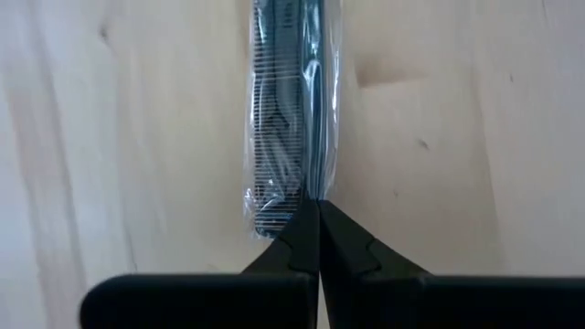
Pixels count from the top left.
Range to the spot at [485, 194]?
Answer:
I'd say 121 mm.
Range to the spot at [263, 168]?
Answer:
I'd say 120 mm.
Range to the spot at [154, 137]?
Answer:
I'd say 136 mm.
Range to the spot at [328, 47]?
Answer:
I'd say 124 mm.
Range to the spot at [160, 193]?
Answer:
I'd say 136 mm.
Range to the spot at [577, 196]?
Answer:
I'd say 117 mm.
